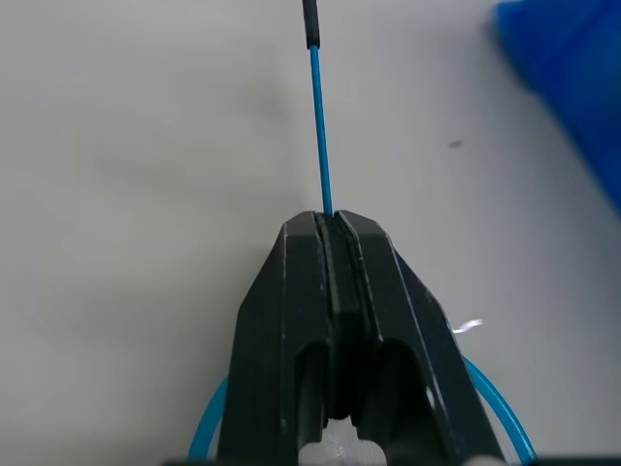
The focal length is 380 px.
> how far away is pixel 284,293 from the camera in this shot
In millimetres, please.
approximately 61 mm
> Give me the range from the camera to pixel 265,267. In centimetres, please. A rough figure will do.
approximately 7 cm
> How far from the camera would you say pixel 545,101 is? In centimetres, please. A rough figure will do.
approximately 19 cm
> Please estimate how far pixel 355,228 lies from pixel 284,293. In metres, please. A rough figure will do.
approximately 0.02 m
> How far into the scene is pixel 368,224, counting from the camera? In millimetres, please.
approximately 77 mm
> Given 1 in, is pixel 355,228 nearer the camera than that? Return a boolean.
false
